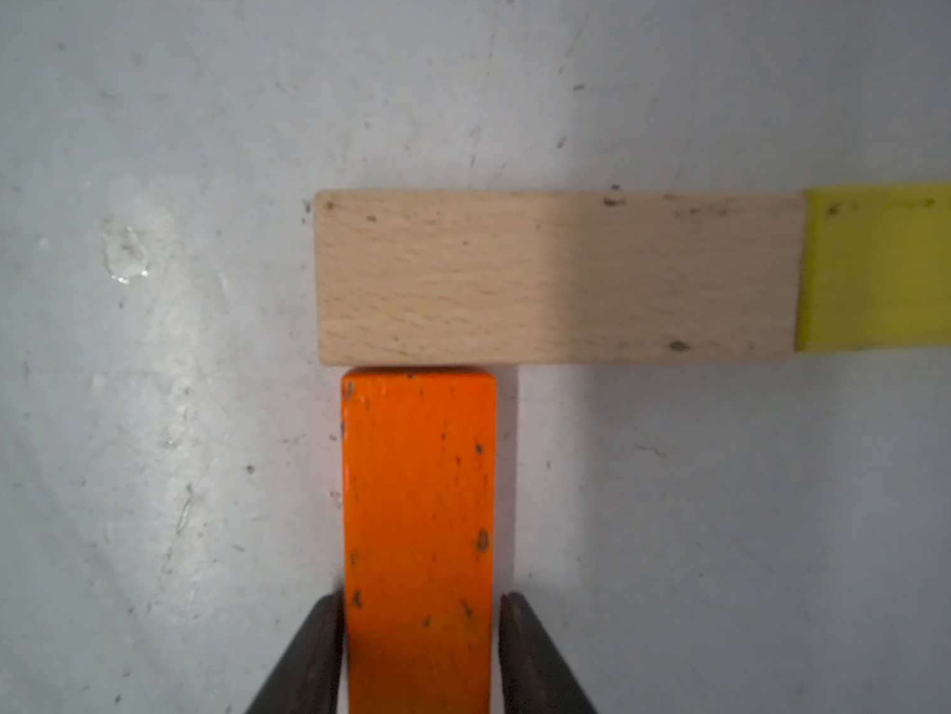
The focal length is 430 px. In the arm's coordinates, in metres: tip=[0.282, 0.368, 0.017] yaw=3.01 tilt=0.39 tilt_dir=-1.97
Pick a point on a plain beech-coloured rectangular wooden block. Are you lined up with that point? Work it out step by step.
Plain beech-coloured rectangular wooden block: at (552, 279)
Where the gripper would land: (422, 617)
Error right in the picture ≈ 0.020 m
Error up in the picture ≈ 0.068 m
Picture right, in the arm's axes = (cos(yaw), sin(yaw)) = (cos(3.01), sin(3.01)) = (-0.991, 0.131)
Picture up, in the arm's axes = (-sin(yaw), cos(yaw)) = (-0.131, -0.991)
Move = error right × picture right + error up × picture up = 0.020 × (-0.991, 0.131) + 0.068 × (-0.131, -0.991) = (-0.029, -0.065) m
Target = tip + move = (0.282, 0.368) + (-0.029, -0.065) = (0.253, 0.303) m
Distance to move = √((-0.029)² + (-0.065)²) = 0.071 m
Lined up (within 0.02 m)? 0.071 ≥ 0.02, so no
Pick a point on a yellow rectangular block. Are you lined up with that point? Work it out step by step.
Yellow rectangular block: at (922, 266)
Where the gripper would land: (422, 617)
Error right in the picture ≈ 0.088 m
Error up in the picture ≈ 0.071 m
Picture right, in the arm's axes = (cos(yaw), sin(yaw)) = (cos(3.01), sin(3.01)) = (-0.991, 0.131)
Picture up, in the arm's axes = (-sin(yaw), cos(yaw)) = (-0.131, -0.991)
Move = error right × picture right + error up × picture up = 0.088 × (-0.991, 0.131) + 0.071 × (-0.131, -0.991) = (-0.097, -0.059) m
Target = tip + move = (0.282, 0.368) + (-0.097, -0.059) = (0.185, 0.309) m
Distance to move = √((-0.097)² + (-0.059)²) = 0.114 m
Lined up (within 0.02 m)? 0.114 ≥ 0.02, so no
